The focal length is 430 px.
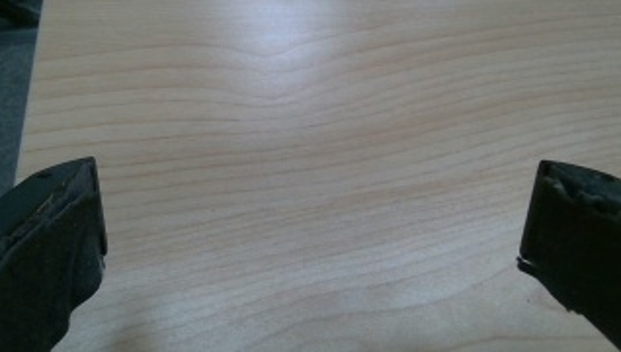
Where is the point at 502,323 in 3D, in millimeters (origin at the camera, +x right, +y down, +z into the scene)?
(53, 41, 123)

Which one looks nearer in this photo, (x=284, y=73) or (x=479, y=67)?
(x=284, y=73)

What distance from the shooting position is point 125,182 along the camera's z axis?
5.07 inches

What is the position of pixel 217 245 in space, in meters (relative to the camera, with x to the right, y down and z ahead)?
(-0.027, 0.020, 0.122)

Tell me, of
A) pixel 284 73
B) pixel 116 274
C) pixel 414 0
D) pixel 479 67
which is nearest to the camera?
pixel 116 274

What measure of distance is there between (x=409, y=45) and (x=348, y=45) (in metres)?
0.028

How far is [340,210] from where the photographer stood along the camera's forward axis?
0.136m

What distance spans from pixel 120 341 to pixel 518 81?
180 millimetres

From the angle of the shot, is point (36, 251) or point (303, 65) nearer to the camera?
point (36, 251)

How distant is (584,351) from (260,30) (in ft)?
0.523

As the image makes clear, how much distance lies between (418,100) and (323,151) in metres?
0.049

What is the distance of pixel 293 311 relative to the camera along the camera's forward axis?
0.115m

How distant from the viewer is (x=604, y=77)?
0.199 metres

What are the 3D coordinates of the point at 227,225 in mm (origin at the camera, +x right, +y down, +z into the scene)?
(-25, 15, 127)

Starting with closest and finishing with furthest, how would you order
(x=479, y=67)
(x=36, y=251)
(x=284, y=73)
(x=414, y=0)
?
1. (x=36, y=251)
2. (x=284, y=73)
3. (x=479, y=67)
4. (x=414, y=0)

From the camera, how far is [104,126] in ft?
0.461

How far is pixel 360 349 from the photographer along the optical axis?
112mm

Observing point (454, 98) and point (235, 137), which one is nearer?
point (235, 137)

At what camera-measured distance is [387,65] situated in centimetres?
18.2

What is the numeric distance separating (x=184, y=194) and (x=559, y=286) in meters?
0.099

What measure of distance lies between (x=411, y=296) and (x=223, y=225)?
58 millimetres

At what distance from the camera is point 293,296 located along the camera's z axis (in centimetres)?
11.7

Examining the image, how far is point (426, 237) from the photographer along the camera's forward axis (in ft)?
0.444
